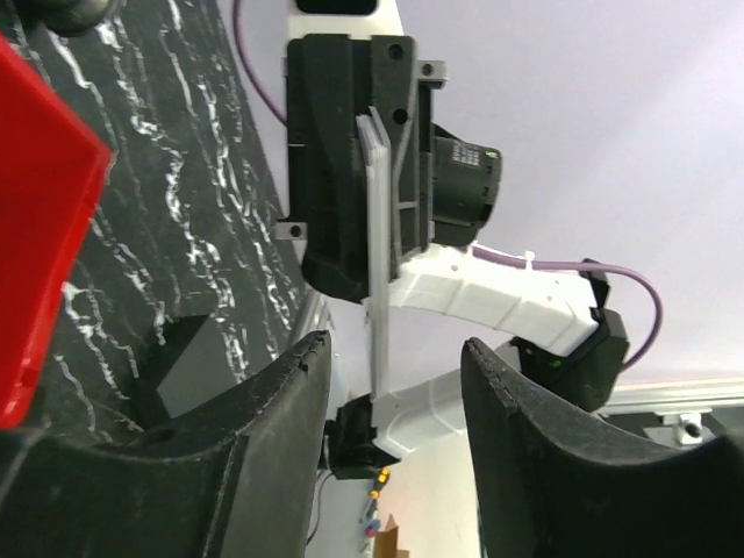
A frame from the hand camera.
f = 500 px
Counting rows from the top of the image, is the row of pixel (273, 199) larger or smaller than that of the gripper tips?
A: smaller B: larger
A
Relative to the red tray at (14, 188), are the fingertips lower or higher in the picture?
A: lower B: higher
A
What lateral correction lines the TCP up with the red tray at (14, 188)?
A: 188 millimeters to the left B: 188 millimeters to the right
A
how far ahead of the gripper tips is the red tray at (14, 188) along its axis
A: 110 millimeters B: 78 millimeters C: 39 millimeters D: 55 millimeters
A
